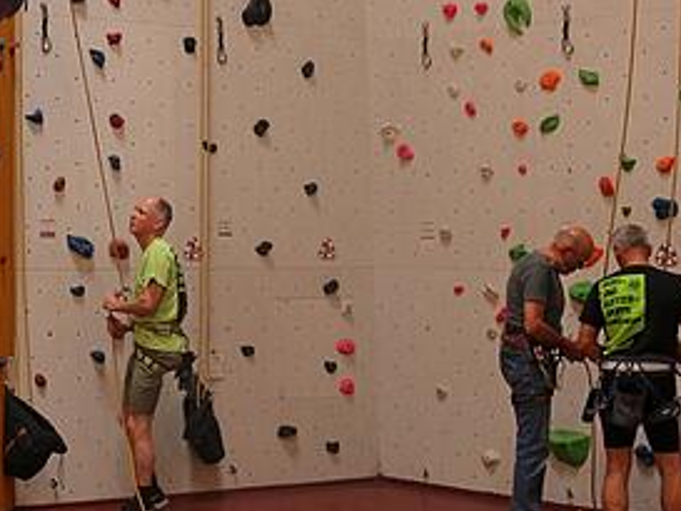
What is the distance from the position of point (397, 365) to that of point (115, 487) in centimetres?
191

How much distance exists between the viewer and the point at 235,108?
29.8ft

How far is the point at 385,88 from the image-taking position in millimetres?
9538

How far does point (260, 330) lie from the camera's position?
914cm

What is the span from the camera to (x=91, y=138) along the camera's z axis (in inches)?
333

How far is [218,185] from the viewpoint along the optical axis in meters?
9.02

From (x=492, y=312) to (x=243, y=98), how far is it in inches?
72.6

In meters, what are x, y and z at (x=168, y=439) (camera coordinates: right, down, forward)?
(-0.95, 1.02, 8.78)

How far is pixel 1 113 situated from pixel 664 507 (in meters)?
3.58

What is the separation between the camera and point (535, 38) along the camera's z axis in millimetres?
8811

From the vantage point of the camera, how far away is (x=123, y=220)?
8.60m

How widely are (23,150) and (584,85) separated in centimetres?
296

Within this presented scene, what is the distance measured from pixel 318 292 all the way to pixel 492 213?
1.13 meters

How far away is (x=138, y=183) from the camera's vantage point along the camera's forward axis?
8.67 m

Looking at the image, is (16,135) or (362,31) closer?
(16,135)

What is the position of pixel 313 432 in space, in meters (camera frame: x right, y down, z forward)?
(-0.17, 1.03, 9.36)

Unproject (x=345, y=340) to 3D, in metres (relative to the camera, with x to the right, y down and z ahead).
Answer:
(0.02, 0.50, 9.46)

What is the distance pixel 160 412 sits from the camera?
876cm

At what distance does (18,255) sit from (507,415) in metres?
2.81
